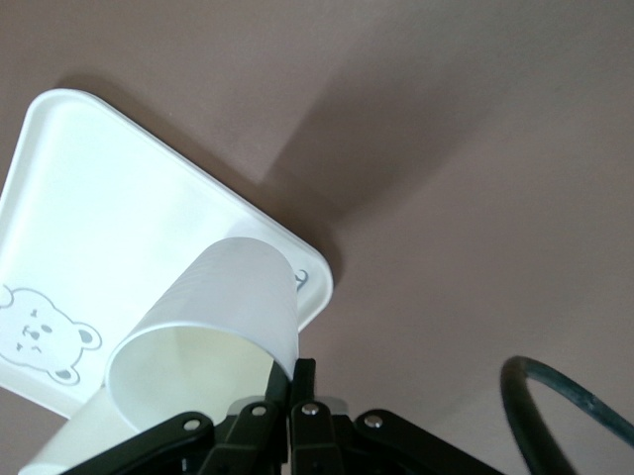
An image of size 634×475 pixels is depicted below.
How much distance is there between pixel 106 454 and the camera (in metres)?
0.097

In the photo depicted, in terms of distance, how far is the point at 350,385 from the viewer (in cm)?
32.3

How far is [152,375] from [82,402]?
0.282 metres

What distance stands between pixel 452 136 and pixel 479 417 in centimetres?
24.4

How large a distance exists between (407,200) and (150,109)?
0.548ft

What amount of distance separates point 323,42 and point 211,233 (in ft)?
0.456

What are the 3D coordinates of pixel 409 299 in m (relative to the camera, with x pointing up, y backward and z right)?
(-0.043, -0.275, 0.065)

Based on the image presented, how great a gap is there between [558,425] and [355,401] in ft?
0.556

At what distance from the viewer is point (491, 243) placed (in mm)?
248

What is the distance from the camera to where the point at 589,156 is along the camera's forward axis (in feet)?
0.707

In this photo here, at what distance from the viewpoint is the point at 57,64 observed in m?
0.224

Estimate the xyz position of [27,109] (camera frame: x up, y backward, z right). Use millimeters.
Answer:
(82, -239, -183)

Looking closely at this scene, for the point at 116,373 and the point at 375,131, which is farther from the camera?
the point at 375,131

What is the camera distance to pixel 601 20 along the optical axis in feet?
0.608

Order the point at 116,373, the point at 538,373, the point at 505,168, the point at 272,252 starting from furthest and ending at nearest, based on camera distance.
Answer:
the point at 538,373 → the point at 505,168 → the point at 272,252 → the point at 116,373

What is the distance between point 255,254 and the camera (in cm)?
18.9

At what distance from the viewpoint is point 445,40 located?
0.196m

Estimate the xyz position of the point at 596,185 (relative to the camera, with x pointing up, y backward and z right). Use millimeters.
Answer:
(31, -222, 163)

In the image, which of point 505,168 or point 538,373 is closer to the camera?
point 505,168

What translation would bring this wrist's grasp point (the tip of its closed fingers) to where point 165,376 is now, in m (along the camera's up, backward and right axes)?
(-0.003, -0.009, -0.059)

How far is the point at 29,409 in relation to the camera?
396mm

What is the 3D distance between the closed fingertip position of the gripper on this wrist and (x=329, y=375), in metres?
0.166

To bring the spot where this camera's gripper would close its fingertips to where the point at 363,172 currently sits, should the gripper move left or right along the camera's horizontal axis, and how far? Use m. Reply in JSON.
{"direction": "right", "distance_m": 0.038}

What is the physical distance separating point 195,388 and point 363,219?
13.9cm

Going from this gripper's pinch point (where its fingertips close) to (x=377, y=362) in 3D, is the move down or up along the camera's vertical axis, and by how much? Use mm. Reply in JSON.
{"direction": "down", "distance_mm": 40}

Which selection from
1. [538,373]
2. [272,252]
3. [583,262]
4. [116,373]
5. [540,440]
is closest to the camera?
[540,440]

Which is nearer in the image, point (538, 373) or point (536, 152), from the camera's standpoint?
point (536, 152)
